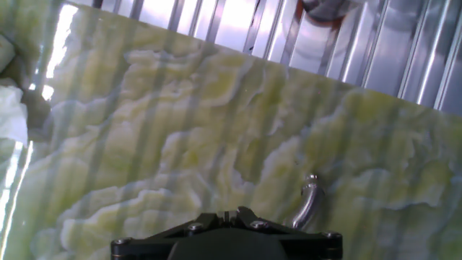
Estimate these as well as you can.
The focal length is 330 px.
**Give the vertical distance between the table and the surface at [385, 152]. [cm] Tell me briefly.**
Its height is 0.0 centimeters.

